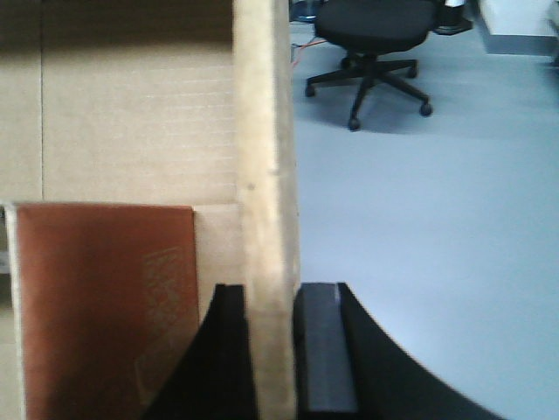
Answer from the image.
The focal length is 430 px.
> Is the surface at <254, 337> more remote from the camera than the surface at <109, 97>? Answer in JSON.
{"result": false}
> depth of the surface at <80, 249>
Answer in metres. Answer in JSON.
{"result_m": 0.184}
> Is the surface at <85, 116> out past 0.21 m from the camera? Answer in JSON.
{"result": true}
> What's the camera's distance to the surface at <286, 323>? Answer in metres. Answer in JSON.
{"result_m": 0.089}
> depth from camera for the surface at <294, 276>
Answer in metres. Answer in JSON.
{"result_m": 0.103}
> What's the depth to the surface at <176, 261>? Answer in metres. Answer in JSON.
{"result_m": 0.255}
